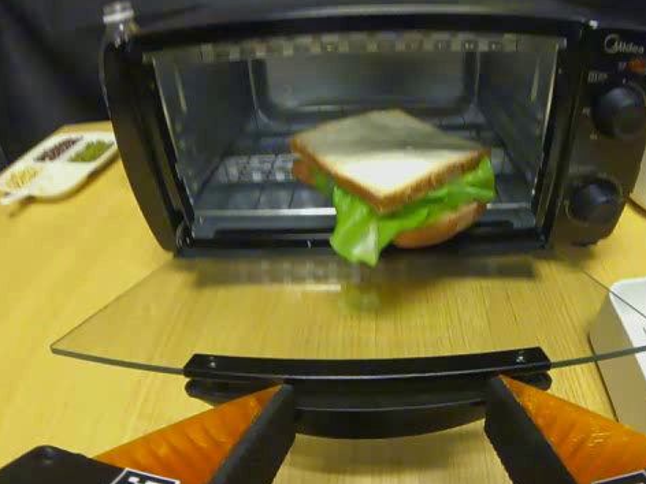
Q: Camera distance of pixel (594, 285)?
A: Around 274 millimeters.
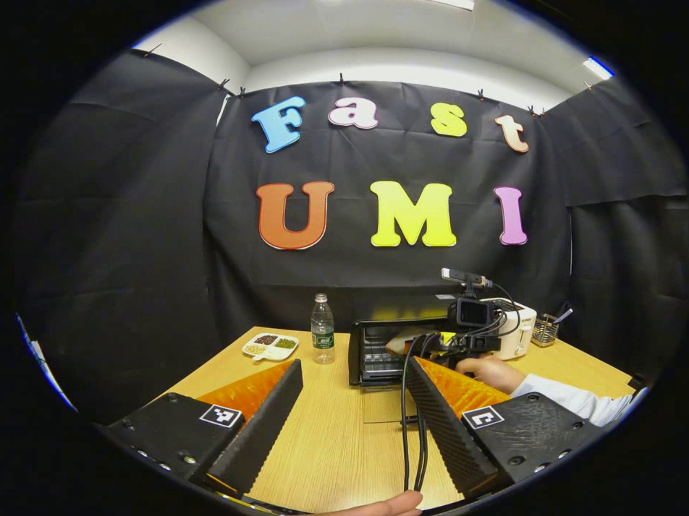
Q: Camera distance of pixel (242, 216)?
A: Around 884 millimeters.
